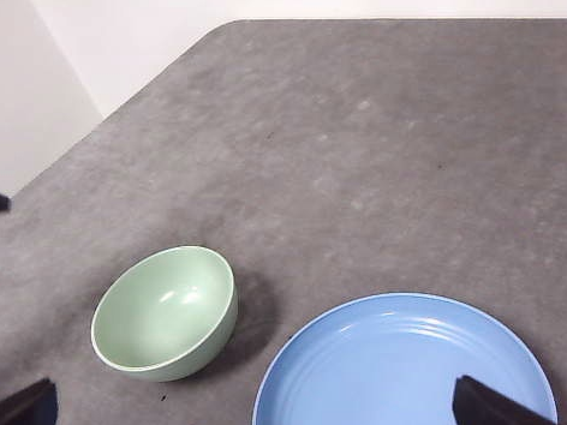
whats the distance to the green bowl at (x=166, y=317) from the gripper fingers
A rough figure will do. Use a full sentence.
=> From the end effector fingertips to the green bowl at (x=166, y=317) it is 413 mm.
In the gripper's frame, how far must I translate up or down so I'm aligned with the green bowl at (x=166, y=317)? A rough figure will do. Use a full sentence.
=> The up/down offset of the green bowl at (x=166, y=317) from the tool axis, in the tool frame, is 166 mm down.
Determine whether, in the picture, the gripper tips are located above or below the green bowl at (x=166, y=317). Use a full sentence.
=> In the picture, the gripper tips are below the green bowl at (x=166, y=317).
